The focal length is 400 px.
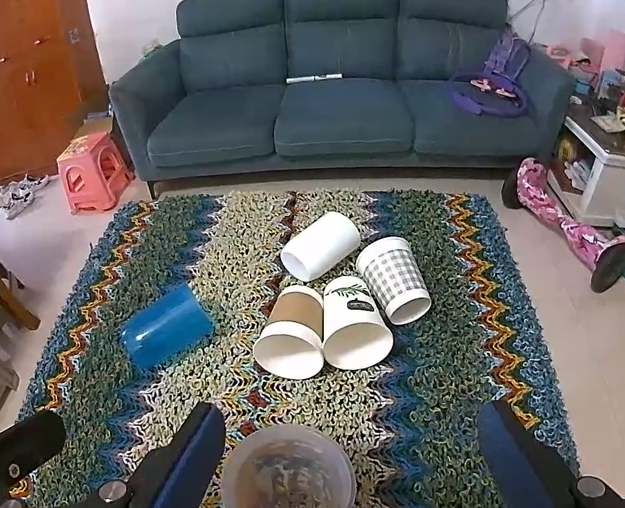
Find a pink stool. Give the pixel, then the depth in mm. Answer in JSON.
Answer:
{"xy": [95, 170], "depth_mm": 1745}

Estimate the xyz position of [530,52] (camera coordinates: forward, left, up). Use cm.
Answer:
(152.1, -99.0, 99.7)

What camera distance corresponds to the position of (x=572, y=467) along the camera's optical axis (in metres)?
0.291

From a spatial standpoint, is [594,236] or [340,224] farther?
[594,236]

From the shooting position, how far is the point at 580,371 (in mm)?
1022

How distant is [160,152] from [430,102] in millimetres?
1177

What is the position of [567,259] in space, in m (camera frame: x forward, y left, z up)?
(1.376, -1.015, 0.002)

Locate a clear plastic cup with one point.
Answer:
(287, 486)

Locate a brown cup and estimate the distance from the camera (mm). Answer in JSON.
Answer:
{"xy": [291, 332], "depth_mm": 368}

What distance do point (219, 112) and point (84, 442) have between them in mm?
1607

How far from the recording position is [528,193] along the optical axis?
1.470 metres

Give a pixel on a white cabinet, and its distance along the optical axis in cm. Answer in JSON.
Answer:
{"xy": [620, 167], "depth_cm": 125.0}

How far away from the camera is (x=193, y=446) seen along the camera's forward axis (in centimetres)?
8.4

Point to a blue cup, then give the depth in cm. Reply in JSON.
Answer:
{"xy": [166, 326], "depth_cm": 41.3}

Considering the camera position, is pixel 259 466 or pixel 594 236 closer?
pixel 259 466

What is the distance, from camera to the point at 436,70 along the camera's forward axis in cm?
178.2

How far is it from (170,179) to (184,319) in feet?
5.036

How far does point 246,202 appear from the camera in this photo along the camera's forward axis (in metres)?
0.652

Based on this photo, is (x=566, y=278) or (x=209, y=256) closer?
(x=209, y=256)

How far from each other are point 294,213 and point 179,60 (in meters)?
1.747

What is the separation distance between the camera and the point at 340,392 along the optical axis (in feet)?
1.284

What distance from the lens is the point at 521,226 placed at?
1.532 m

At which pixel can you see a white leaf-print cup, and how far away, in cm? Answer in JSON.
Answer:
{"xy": [354, 323], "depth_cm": 37.1}
